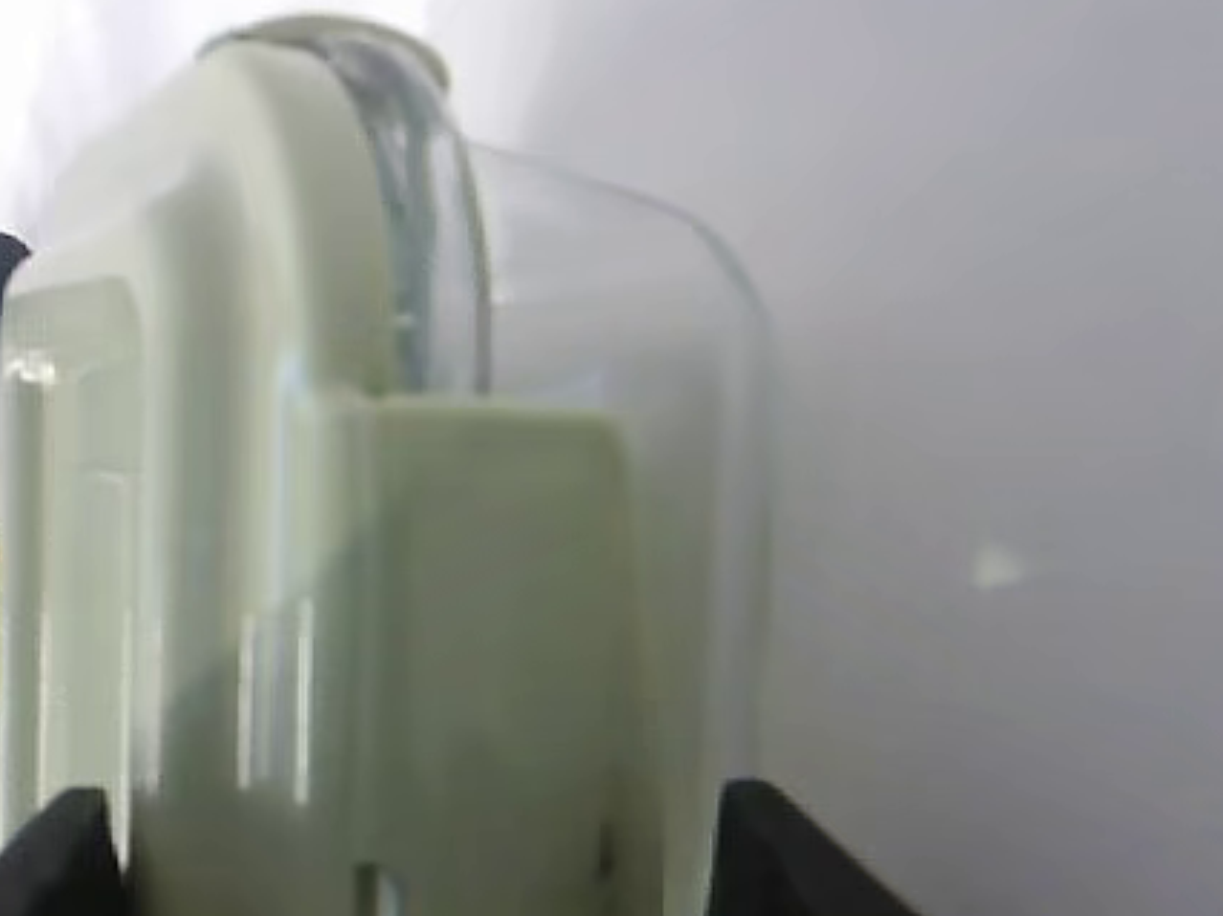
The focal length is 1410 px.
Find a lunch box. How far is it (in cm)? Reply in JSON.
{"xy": [360, 667], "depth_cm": 8.9}
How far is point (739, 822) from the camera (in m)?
0.108
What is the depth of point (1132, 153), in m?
0.102
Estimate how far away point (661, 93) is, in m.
0.153
